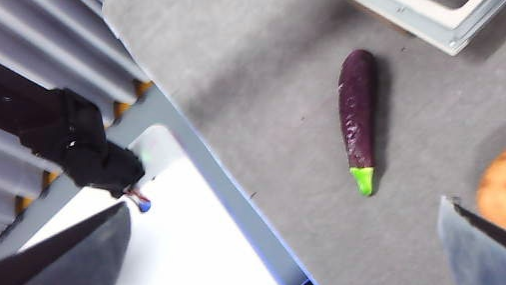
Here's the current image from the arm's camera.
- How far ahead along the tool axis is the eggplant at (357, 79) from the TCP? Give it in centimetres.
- approx. 36.0 centimetres
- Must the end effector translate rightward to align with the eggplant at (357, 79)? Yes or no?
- yes
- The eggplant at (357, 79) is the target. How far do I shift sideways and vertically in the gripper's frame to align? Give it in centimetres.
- right: 7.4 centimetres and down: 5.9 centimetres
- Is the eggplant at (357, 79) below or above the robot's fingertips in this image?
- above
